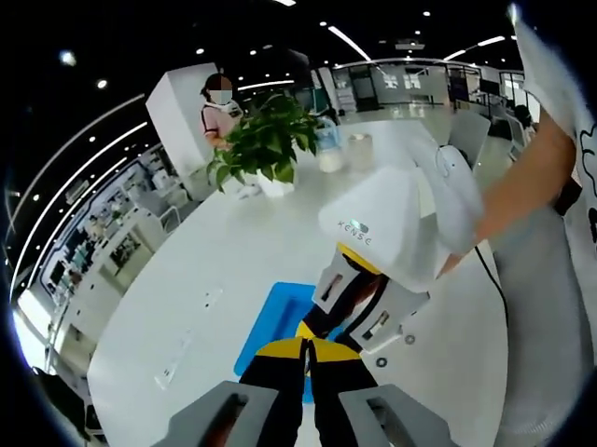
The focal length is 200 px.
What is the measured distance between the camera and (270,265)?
44.4 centimetres

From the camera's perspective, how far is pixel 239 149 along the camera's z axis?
20.11 inches

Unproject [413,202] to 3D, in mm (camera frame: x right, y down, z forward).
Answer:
(47, -17, 79)

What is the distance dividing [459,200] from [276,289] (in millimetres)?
298

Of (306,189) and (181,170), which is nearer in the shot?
(306,189)

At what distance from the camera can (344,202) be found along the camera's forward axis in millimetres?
95

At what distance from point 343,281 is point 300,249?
29.4 cm

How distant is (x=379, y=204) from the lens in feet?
0.281

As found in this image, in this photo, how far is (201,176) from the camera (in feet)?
7.252

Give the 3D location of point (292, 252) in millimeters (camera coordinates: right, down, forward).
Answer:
(-37, 27, 454)

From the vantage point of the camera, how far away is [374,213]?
85mm

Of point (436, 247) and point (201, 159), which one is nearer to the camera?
point (436, 247)

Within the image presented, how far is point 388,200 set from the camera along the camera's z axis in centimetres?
8.4

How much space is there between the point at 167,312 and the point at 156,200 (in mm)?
1932

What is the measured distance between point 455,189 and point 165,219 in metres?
2.191

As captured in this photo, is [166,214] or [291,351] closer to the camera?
[291,351]

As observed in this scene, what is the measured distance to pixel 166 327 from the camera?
386mm
